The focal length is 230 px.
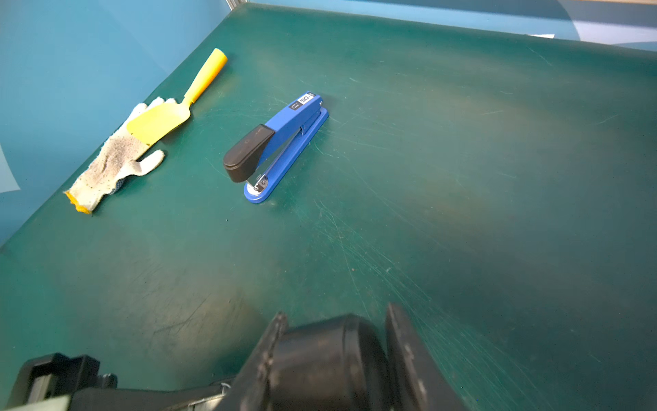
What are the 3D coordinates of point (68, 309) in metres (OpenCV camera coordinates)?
(-0.331, 0.145, 0.292)

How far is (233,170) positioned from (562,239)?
1.014 ft

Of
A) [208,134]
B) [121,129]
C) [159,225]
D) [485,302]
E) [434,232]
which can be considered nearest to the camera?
[485,302]

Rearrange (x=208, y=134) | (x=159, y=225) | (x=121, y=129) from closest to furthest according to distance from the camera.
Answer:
(x=159, y=225) → (x=208, y=134) → (x=121, y=129)

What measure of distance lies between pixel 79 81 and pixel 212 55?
24.4 centimetres

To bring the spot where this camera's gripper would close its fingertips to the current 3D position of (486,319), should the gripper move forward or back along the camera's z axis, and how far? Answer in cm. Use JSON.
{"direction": "forward", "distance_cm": 9.2}

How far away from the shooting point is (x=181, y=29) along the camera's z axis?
50.5cm

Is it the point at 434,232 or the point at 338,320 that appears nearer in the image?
the point at 338,320

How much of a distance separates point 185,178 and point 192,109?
0.14 metres

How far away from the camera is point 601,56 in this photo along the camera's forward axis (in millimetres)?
258

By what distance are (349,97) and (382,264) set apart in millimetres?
220

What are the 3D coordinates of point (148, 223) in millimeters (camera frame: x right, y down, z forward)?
(-254, 46, 321)

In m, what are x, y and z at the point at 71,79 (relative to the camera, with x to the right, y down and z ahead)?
(-0.459, -0.179, 0.407)

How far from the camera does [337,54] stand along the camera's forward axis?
14.81 inches

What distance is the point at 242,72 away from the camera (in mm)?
424

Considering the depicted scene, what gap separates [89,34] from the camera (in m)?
0.41

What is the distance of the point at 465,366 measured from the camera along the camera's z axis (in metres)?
0.18

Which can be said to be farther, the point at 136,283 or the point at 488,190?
the point at 136,283

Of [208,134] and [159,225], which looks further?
[208,134]

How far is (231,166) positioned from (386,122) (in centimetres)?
19.1

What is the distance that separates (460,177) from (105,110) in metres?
0.63

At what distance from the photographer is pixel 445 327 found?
19.0 cm

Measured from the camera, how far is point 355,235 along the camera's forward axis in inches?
9.53

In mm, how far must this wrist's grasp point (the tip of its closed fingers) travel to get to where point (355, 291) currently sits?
134

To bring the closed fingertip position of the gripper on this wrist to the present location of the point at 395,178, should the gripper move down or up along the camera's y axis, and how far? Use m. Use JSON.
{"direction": "up", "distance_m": 0.061}

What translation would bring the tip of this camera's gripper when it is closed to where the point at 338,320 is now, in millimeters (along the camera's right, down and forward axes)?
(3, -12, -22)

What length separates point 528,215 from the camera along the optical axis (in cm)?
21.0
